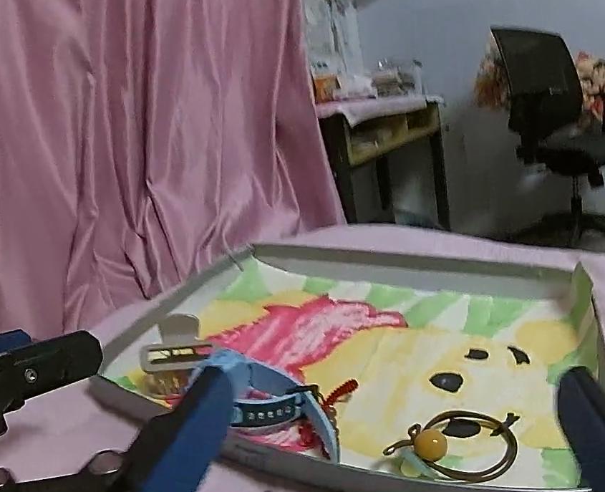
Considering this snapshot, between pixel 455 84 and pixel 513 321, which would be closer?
pixel 513 321

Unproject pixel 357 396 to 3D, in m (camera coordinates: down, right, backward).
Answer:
(0.099, 0.034, -0.276)

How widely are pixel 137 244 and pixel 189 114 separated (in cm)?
32.6

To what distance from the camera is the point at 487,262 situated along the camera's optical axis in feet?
1.232

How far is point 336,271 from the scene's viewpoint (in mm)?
443

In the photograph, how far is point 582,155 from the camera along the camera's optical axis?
1.260 m

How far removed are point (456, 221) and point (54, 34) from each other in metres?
1.917

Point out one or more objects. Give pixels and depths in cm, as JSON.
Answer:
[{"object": "amber bead", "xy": [430, 445], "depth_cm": 19.9}]

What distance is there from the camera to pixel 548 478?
178mm

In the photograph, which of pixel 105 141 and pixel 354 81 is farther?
pixel 354 81

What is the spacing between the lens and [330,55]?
179.0cm

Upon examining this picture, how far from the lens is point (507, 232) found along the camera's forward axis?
1956 mm

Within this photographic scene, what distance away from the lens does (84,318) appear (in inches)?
22.66

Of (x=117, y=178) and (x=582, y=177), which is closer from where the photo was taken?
(x=117, y=178)

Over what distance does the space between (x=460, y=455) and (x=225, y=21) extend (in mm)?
1149

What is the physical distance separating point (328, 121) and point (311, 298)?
0.698 metres

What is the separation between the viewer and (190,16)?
975 millimetres

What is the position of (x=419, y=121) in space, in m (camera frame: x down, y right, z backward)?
(-0.511, 0.465, -1.696)
